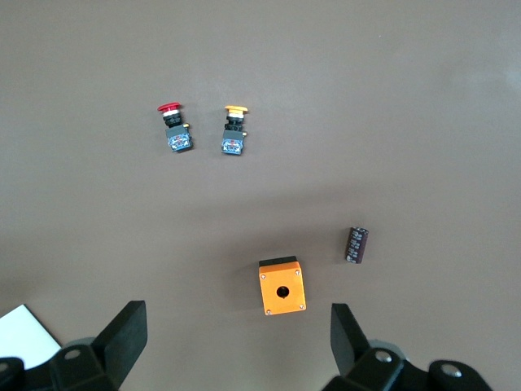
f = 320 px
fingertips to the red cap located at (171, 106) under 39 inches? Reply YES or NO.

YES

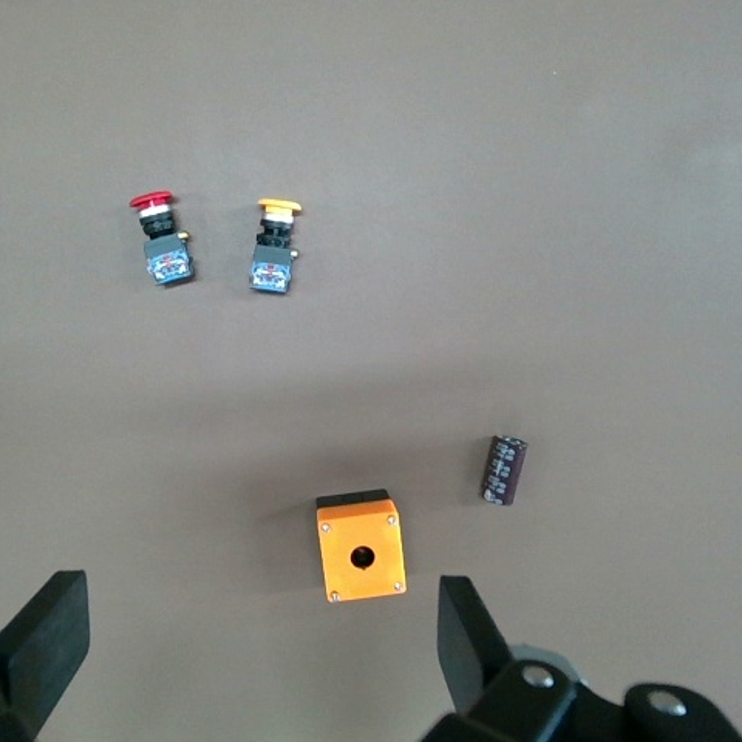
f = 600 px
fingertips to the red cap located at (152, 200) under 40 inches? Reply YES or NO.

YES

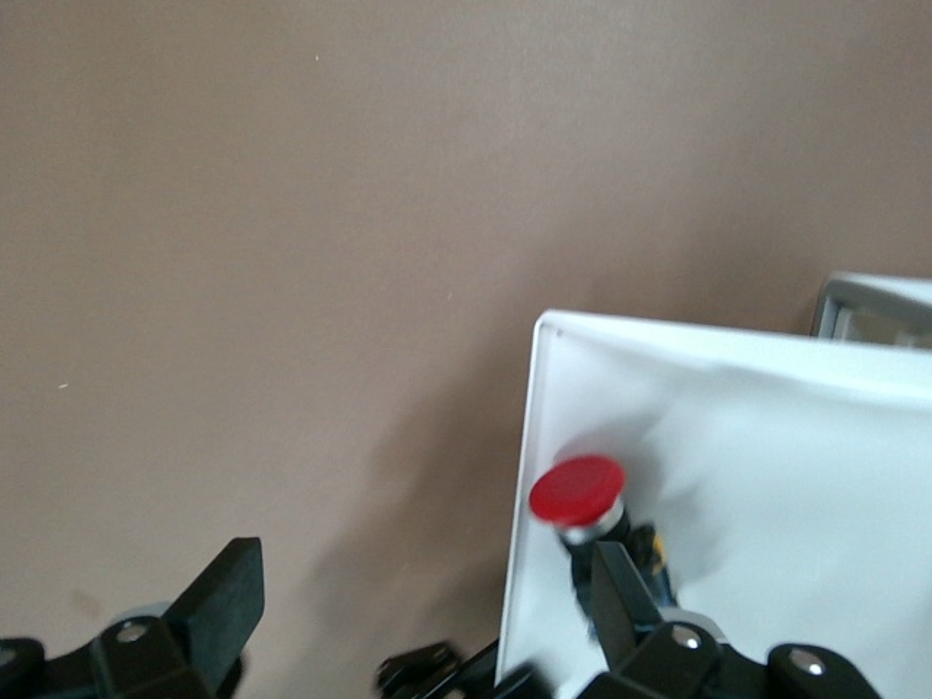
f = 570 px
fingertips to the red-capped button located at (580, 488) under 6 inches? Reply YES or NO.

YES

